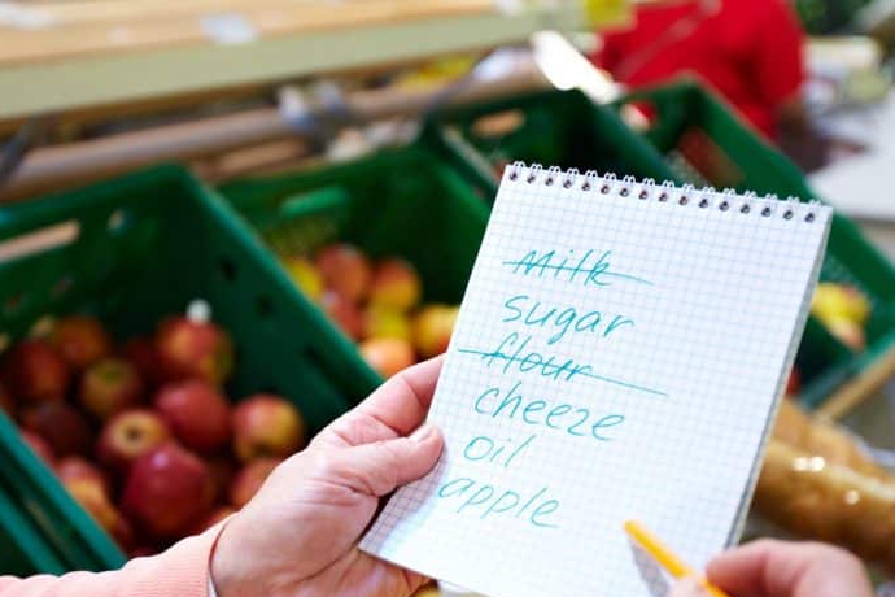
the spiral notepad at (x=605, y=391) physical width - 15 cm
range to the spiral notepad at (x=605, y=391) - 62 cm
